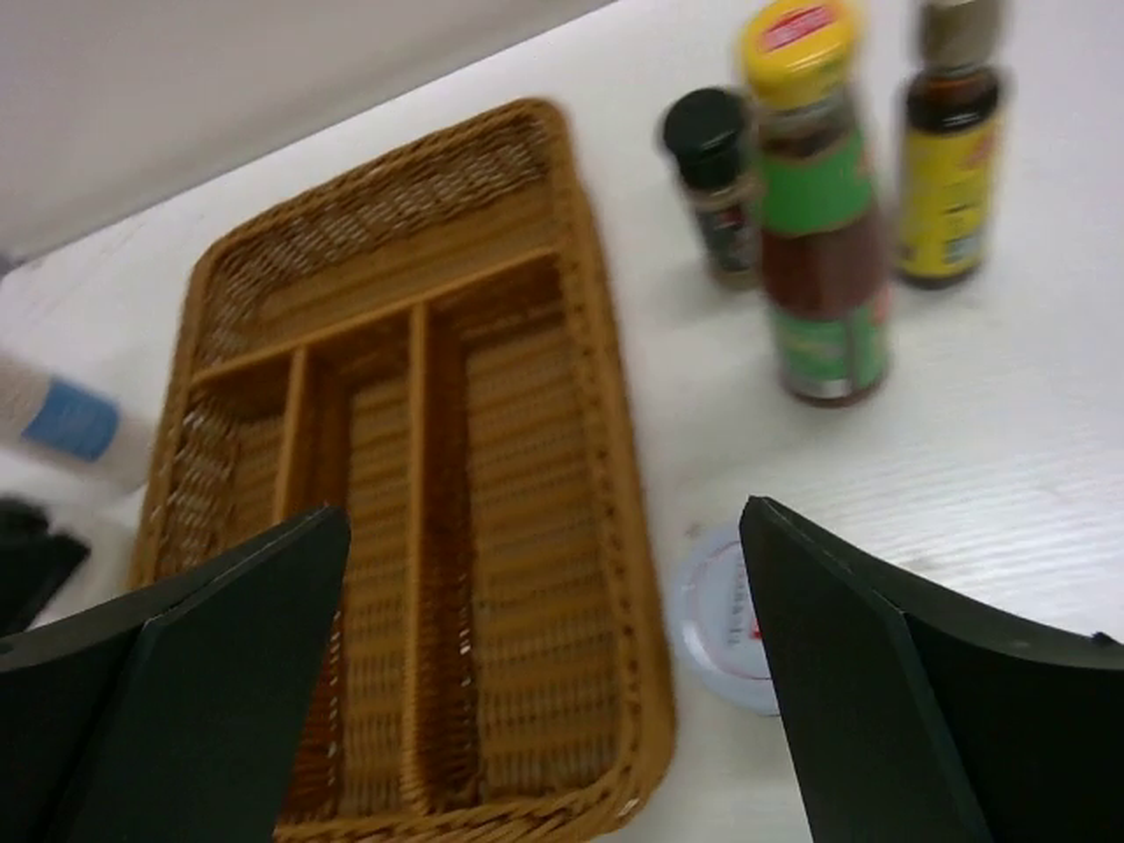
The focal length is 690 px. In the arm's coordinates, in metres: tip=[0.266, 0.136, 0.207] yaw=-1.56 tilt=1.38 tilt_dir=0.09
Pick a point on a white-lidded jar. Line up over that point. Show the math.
White-lidded jar: at (724, 617)
Spot straight below the gripper: (675, 617)
Error right in the picture ≈ 0.018 m
Error up in the picture ≈ -0.002 m
Picture right, in the arm's axes = (cos(yaw), sin(yaw)) = (cos(-1.56), sin(-1.56)) = (0.011, -1.000)
Picture up, in the arm's axes = (-sin(yaw), cos(yaw)) = (1.000, 0.011)
Move = error right · picture right + error up · picture up = 0.018 · (0.011, -1.000) + (-0.002) · (1.000, 0.011) = (-0.002, -0.018) m
Target = tip + move = (0.266, 0.136) + (-0.002, -0.018) = (0.264, 0.118) m
Length of the move = √((-0.002)² + (-0.018)²) = 0.018 m
Lined up before moving (within 0.02 m)? 0.018 < 0.02, so yes
